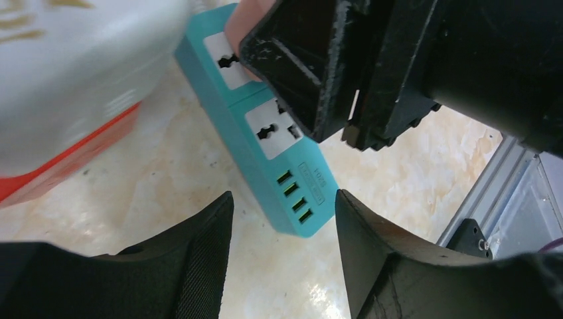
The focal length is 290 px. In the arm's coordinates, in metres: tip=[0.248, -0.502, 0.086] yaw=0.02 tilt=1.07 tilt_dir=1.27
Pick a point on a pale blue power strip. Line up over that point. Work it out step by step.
Pale blue power strip: pixel (288, 175)
Where the gripper would land: (238, 195)
Error right in the picture ≈ 0.023 m
Error up in the picture ≈ 0.014 m
Picture right, in the arm's axes = (cos(yaw), sin(yaw)) = (cos(0.02), sin(0.02)) = (1.000, 0.020)
Picture up, in the arm's axes = (-sin(yaw), cos(yaw)) = (-0.020, 1.000)
Move = error right * picture right + error up * picture up = 0.023 * (1.000, 0.020) + 0.014 * (-0.020, 1.000) = (0.023, 0.014) m
New position = tip + move = (0.248, -0.502) + (0.023, 0.014) = (0.271, -0.488) m
Length of the move = sqrt(0.023^2 + 0.014^2) = 0.027 m
Lined up before the move (within 0.02 m)? 0.027 >= 0.02, so no
